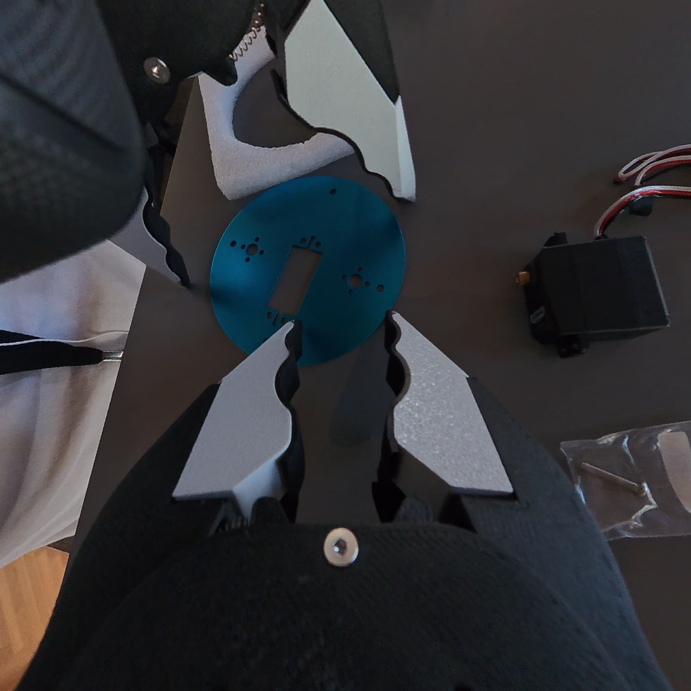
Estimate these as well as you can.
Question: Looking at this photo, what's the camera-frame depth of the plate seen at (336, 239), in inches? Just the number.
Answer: 6.6

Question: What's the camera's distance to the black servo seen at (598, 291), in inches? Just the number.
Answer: 4.6

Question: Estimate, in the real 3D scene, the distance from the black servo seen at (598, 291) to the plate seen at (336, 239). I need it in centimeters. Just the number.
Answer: 12.6

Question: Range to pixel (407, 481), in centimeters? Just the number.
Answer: 7.1

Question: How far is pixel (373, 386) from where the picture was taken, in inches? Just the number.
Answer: 5.9

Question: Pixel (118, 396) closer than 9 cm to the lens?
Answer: No.

